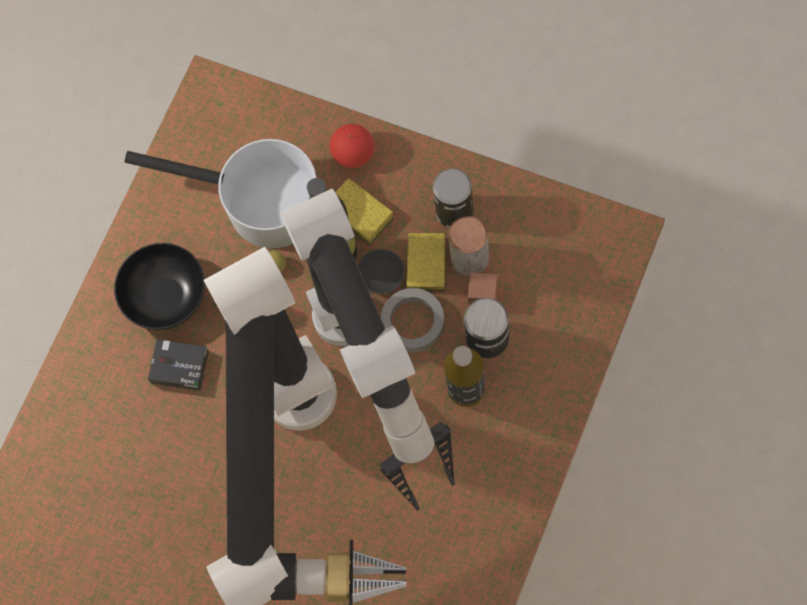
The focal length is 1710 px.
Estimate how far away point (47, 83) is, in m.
4.078
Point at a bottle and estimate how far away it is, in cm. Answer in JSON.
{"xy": [464, 376], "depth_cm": 274.6}
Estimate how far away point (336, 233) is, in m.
2.390
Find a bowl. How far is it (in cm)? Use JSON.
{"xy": [159, 286], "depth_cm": 299.2}
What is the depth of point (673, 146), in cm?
391.8
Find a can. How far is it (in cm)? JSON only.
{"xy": [452, 196], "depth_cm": 288.3}
